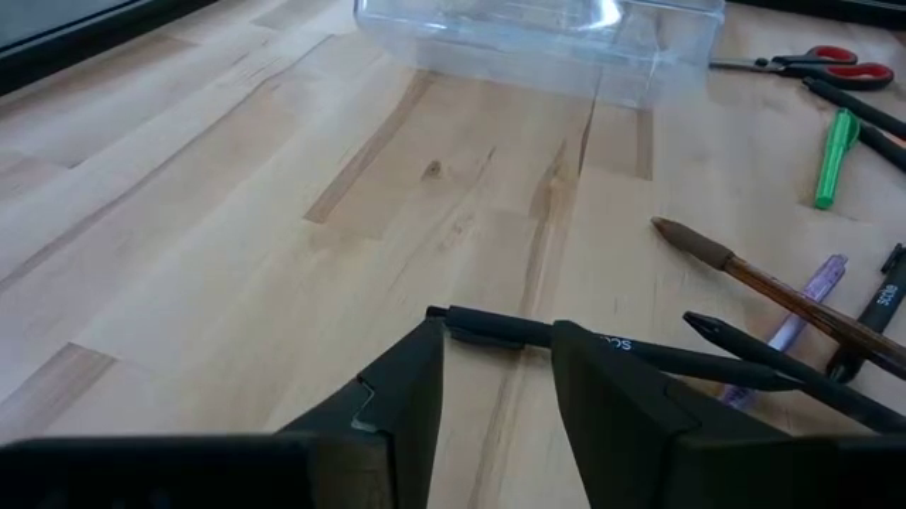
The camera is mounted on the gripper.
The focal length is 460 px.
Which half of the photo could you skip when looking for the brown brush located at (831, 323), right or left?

left

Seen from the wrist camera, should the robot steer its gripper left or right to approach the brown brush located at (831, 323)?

right

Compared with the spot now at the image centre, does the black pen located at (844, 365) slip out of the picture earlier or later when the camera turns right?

later

